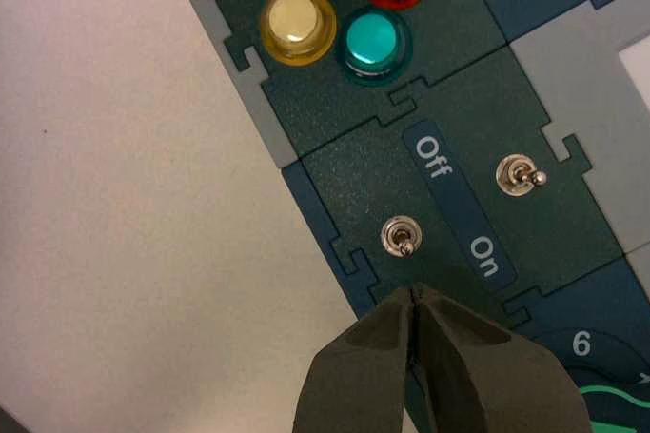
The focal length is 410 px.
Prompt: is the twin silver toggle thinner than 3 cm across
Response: Yep

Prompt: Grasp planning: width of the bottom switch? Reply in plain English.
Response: Around 1.7 cm, I'd say.

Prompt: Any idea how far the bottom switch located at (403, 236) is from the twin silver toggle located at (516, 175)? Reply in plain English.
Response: I get 5.2 cm.

